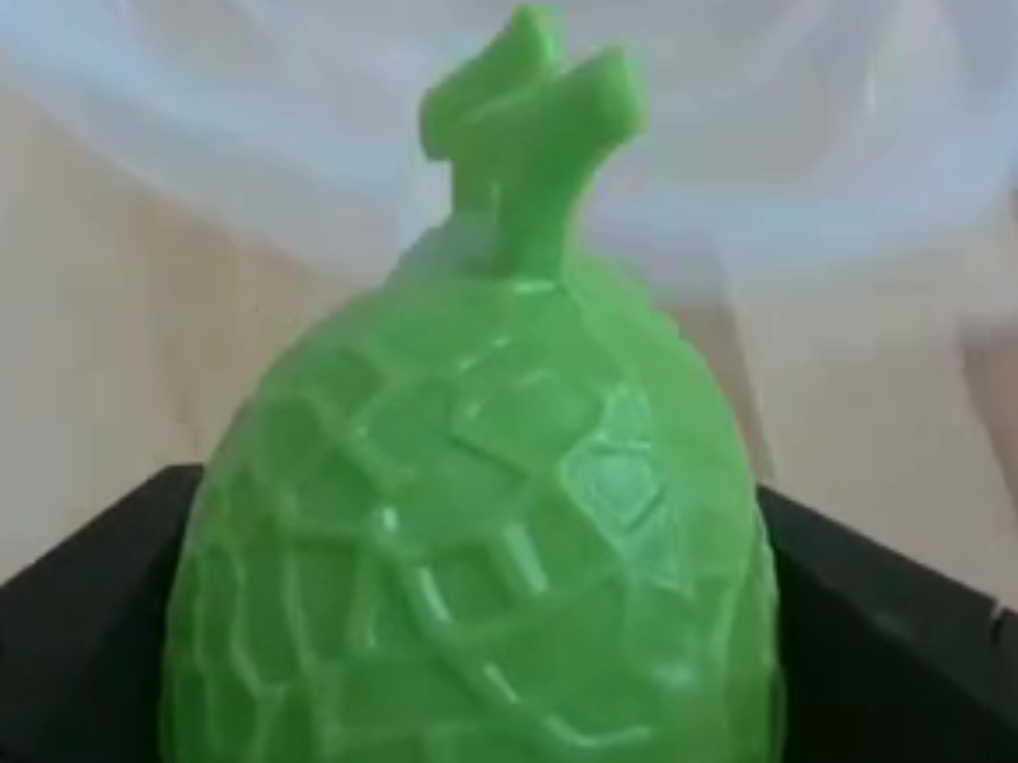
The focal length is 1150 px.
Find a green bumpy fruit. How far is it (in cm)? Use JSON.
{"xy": [477, 691], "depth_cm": 7.6}
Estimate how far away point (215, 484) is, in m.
0.09
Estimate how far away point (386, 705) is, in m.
0.08
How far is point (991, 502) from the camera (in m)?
0.17
